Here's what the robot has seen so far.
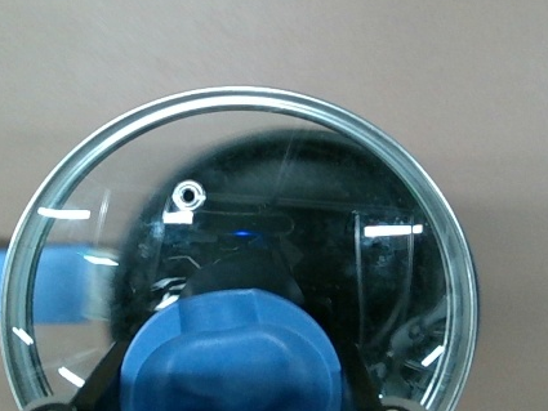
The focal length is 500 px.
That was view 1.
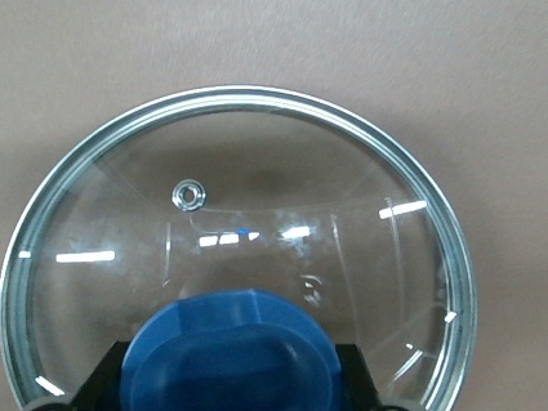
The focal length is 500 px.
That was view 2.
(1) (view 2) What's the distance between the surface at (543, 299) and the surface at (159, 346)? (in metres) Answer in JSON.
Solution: {"result_m": 0.152}
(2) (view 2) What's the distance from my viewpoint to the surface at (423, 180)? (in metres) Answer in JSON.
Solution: {"result_m": 0.181}
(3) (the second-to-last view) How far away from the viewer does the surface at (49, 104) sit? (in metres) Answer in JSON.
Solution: {"result_m": 0.295}
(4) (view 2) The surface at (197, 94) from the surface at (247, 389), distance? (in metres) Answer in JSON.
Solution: {"result_m": 0.100}
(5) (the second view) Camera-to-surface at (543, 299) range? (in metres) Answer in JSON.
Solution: {"result_m": 0.201}
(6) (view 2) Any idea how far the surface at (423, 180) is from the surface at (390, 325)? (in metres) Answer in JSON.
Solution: {"result_m": 0.058}
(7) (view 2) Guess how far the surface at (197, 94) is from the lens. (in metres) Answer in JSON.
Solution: {"result_m": 0.177}
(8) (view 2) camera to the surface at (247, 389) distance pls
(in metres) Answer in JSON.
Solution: {"result_m": 0.143}
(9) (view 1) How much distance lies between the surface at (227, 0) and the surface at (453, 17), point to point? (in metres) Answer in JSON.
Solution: {"result_m": 0.136}
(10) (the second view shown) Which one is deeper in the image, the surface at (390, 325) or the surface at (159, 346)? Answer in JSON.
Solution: {"result": "surface at (390, 325)"}
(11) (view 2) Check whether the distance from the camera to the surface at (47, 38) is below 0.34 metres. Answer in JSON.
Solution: {"result": true}
